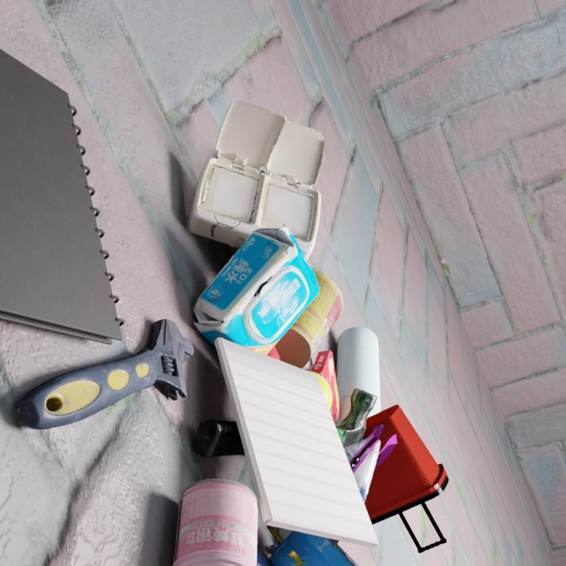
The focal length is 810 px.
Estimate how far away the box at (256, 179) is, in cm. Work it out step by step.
Edges: (276, 113), (232, 247)
True size ≈ 15.7 cm
Size in the image = √((276 − 232)² + (247 − 113)²) = 141 px
Distance from the camera = focal length × true size / size in the image = 810 × 15.7 / 141 = 90.2 cm
